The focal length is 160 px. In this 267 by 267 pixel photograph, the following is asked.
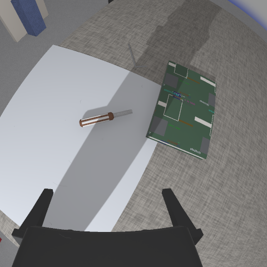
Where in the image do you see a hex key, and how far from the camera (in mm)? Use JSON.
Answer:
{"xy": [133, 59], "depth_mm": 350}

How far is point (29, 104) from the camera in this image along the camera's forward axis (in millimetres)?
289

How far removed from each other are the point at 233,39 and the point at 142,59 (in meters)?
0.44

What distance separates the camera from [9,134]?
0.873 ft

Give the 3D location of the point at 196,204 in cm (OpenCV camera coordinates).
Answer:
(13.9, 14.8, 29.3)

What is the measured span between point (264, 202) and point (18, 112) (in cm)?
70.0

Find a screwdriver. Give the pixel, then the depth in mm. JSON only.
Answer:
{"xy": [102, 118], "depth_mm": 288}

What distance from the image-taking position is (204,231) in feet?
0.92

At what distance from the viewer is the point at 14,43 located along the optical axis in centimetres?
131.4

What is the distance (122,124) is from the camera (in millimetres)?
308

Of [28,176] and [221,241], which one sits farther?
[221,241]

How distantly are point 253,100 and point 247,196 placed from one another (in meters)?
0.28

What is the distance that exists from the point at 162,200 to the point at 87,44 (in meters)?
0.41

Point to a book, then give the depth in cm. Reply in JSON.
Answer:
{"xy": [184, 111], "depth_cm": 31.8}

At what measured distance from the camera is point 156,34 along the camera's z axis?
391mm

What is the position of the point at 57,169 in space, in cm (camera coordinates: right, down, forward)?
(-14.2, 7.0, 26.8)

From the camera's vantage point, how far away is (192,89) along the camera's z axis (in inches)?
13.23

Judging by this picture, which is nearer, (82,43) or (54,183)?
(54,183)

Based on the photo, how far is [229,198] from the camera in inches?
12.08
